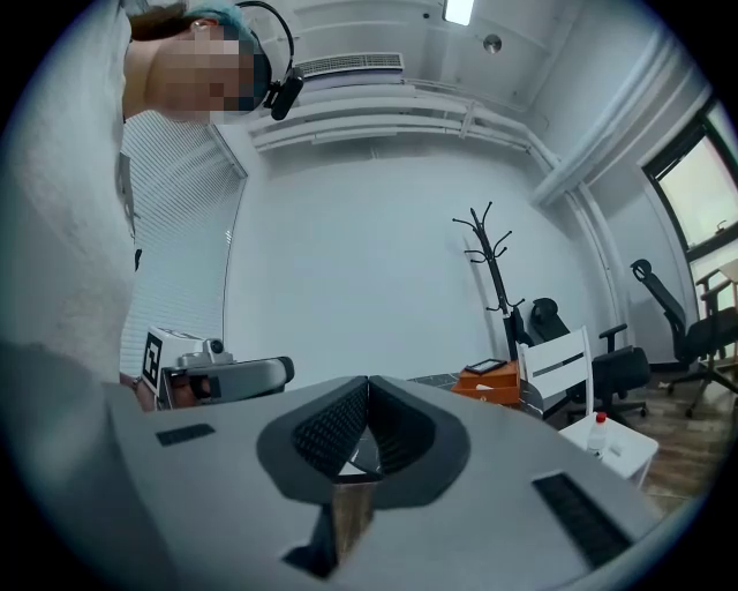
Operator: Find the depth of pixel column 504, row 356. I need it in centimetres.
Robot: around 103.5 centimetres
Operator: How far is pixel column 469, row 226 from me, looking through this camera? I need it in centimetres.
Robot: around 128.8 centimetres
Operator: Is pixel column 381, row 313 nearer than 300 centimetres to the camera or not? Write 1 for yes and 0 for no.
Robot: 1
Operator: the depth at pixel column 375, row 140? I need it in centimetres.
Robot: around 157.8 centimetres
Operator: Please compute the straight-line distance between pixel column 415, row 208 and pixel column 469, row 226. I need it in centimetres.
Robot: around 48.1 centimetres
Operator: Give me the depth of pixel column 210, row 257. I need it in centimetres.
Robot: around 78.7 centimetres
